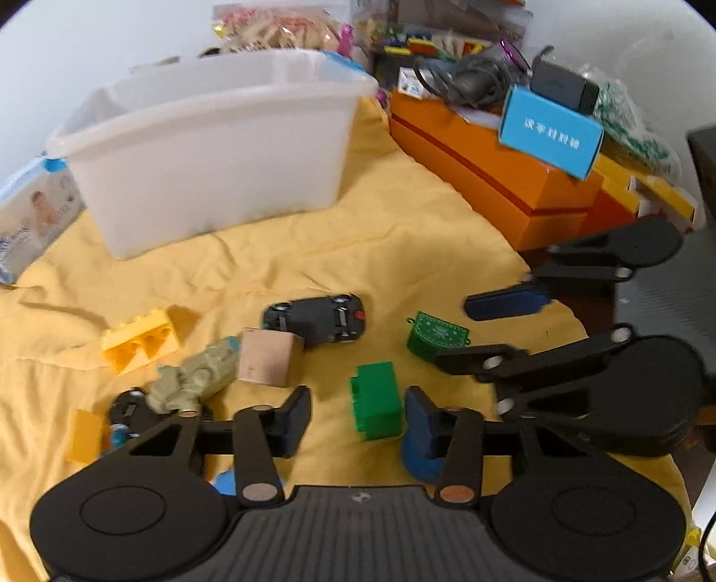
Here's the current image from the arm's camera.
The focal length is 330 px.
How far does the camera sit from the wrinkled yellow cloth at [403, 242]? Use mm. Approximately 285 millimetres.
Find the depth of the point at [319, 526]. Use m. 0.050 metres, roughly.
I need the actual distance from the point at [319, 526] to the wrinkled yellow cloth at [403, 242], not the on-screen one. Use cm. Approximately 26.0 centimetres.
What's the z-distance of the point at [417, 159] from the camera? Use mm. Depth: 439 millimetres.
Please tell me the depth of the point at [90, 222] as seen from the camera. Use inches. Roughly 10.7 inches from the viewpoint.
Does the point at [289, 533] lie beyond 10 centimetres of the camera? No.
